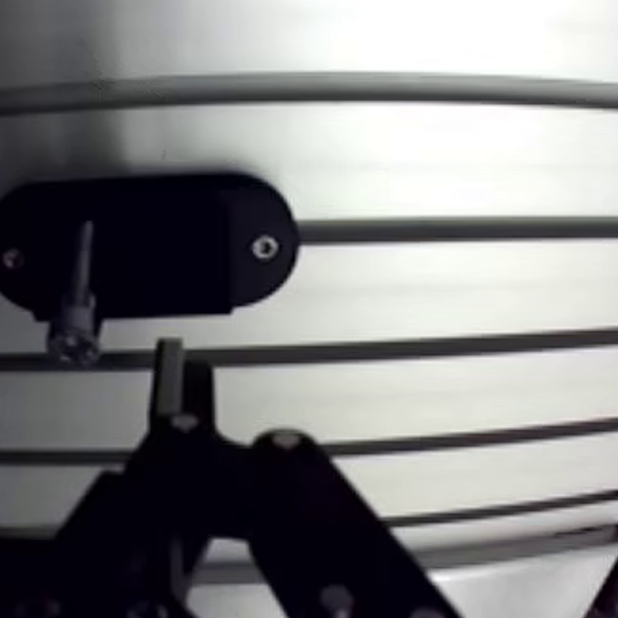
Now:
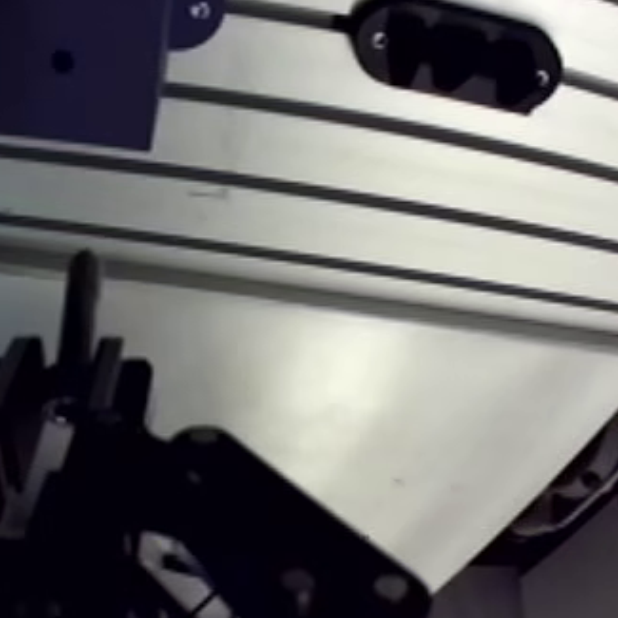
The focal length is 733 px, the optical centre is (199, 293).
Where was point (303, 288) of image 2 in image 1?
hidden
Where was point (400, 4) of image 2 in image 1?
[25, 202]
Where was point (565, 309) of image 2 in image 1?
[463, 526]
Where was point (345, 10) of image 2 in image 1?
out of view
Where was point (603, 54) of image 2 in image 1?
[370, 181]
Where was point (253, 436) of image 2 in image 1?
out of view
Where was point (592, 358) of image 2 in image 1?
[521, 575]
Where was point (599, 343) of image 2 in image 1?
[527, 554]
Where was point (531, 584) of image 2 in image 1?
out of view
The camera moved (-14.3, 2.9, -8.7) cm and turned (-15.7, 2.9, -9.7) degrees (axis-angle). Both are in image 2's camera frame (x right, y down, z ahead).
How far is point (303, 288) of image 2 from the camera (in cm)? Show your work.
Same point in image 1: hidden, so can't triangulate
Estimated depth ≈ 43.9 cm
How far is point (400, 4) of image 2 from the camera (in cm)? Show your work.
Same point in image 1: (25, 202)
Lens distortion: too large to triangulate
Estimated depth ≈ 29.3 cm
